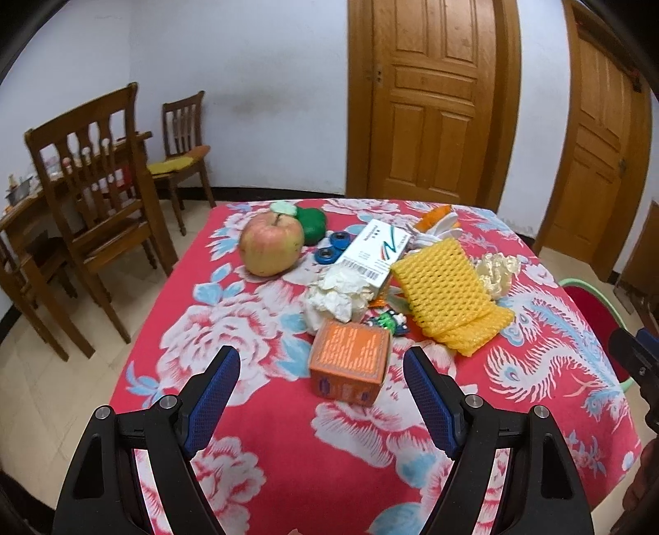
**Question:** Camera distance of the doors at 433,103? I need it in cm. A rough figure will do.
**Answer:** 120 cm

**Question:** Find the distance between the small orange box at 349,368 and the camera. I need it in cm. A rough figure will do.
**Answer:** 15 cm

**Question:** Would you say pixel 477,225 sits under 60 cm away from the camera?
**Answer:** Yep

